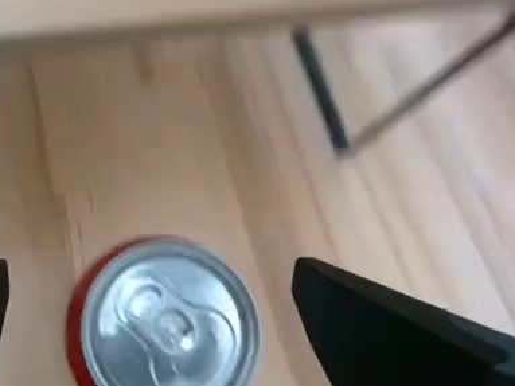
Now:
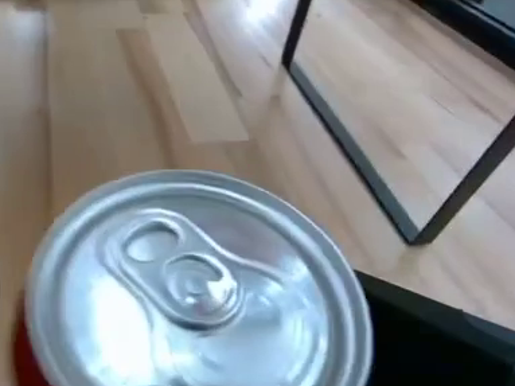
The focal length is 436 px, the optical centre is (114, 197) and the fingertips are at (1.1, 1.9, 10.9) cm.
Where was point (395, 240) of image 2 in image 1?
[329, 152]
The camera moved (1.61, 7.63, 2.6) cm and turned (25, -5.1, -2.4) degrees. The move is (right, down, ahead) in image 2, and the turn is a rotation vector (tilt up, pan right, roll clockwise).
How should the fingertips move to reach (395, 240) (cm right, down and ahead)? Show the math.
Same point in image 1: (329, 152)
Lens distortion: small
Without the rotation = (329, 152) rotated by (-25, 5.1, 2.4) degrees = (392, 362)
Shift in y = 362 - 240 = 122 px
Pixels from centre = 362 - 197 = 165 px
Depth = (focal length * move down - pixels from centre * move ahead) / shift = (436 * 7.63 - 165 * 2.6) / 122 = (3326.68 - 429) / 122 = 2897.68 / 122 = 23.8 cm
Right of the camera ~ 15.5 cm
Down from the camera ~ 2.3 cm
From the fingertips = (right, down, depth) - fingertips = (15.5, 2.3, 23.8) - (1.1, 1.9, 10.9) = (14.4, 0.4, 12.9) cm
Would closing now pinch that exact spot? no
